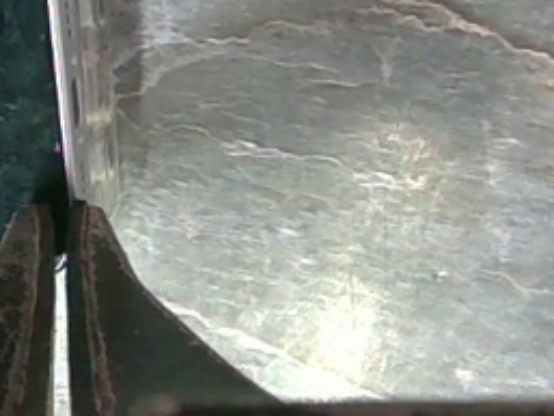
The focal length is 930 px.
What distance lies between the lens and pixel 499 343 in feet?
0.561

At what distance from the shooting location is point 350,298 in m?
0.170

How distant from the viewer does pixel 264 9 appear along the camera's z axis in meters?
0.141

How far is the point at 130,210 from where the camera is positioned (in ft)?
0.544

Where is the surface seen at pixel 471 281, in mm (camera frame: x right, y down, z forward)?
(30, 12, 165)

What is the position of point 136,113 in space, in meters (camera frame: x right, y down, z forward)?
(-0.024, -0.016, 0.154)

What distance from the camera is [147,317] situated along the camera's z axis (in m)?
0.097

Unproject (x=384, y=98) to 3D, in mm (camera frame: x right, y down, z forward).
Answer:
(16, -17, 147)

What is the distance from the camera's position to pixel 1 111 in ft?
0.458

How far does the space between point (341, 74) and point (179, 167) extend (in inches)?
1.27

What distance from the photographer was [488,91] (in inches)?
5.71

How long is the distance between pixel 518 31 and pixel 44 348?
3.30 inches

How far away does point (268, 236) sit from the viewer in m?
0.165

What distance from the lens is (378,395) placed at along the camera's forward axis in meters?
0.182

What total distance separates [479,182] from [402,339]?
35mm
